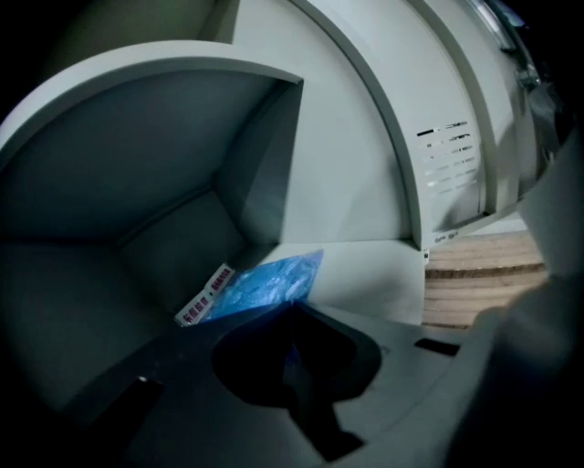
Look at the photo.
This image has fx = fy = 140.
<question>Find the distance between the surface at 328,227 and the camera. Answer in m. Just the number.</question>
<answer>0.195</answer>
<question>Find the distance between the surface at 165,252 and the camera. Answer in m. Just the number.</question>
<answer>0.269</answer>
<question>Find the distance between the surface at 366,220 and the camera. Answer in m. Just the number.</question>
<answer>0.151</answer>
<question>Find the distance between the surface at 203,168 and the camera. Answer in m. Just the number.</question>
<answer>0.219</answer>
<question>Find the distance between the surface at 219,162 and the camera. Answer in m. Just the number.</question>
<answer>0.240</answer>
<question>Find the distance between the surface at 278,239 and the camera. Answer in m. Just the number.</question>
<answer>0.297</answer>
